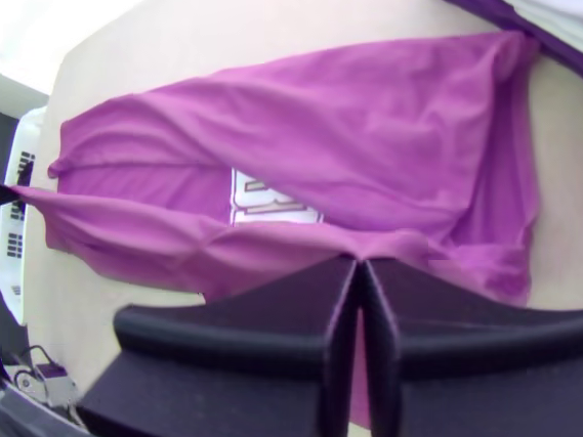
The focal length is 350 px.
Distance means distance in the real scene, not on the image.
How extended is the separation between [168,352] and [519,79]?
24.9 cm

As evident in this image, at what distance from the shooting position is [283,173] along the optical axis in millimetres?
266

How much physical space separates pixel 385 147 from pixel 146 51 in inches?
15.53

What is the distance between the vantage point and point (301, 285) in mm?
72

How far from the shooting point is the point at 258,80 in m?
0.28

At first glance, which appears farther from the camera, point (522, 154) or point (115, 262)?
point (115, 262)

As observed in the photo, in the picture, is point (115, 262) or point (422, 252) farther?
point (115, 262)

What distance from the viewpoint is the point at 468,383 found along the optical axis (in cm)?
3.7

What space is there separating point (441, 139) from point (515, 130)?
5.3cm

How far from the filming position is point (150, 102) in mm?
359

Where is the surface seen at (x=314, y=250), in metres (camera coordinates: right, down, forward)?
(0.014, 0.020, 0.227)

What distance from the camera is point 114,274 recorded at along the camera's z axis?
39.0 cm

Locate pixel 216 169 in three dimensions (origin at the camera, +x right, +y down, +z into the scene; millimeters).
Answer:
(-70, -43, 319)

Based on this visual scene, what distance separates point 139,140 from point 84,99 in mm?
277

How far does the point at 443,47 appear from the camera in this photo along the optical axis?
206 millimetres

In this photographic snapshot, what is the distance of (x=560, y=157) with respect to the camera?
175mm

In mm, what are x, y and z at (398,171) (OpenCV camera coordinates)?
(69, -30, 220)

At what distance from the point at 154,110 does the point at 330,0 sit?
0.22 metres

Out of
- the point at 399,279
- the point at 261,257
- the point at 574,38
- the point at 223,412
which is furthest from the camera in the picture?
the point at 261,257

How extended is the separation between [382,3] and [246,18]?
0.15 m

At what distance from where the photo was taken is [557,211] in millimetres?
175

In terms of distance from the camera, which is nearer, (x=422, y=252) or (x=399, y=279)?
(x=399, y=279)

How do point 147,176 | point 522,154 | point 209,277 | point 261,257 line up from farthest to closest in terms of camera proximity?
1. point 147,176
2. point 209,277
3. point 261,257
4. point 522,154
